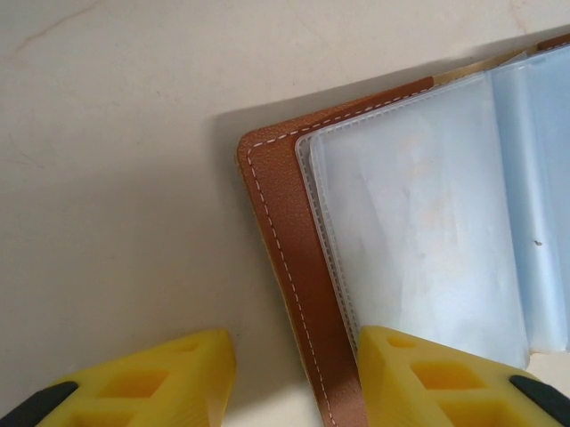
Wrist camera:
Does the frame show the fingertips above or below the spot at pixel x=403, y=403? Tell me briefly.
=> The fingertips appear above the spot at pixel x=403, y=403 in the frame.
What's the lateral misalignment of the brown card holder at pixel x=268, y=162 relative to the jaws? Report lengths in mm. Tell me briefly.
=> Just about 6 millimetres to the left.
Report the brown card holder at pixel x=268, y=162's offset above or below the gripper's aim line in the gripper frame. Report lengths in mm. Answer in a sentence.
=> It's 46 millimetres up.
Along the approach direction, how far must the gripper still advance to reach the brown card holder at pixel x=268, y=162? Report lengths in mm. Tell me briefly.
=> About 12 millimetres.
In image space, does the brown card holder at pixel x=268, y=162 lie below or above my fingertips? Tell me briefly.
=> The brown card holder at pixel x=268, y=162 appears above the fingertips in the photo.
